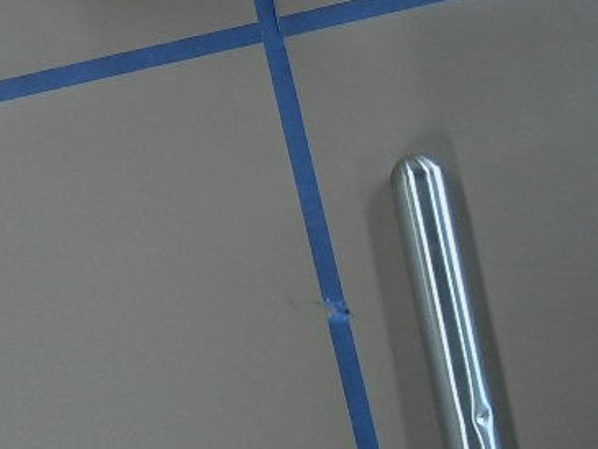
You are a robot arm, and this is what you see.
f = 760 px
Say the depth of the steel muddler located at (459, 379). Round it.

around 35 cm

How far back from the lens is point (13, 76)? Round it.

around 35 cm

i need the depth for point (315, 49)
Round it.

around 36 cm

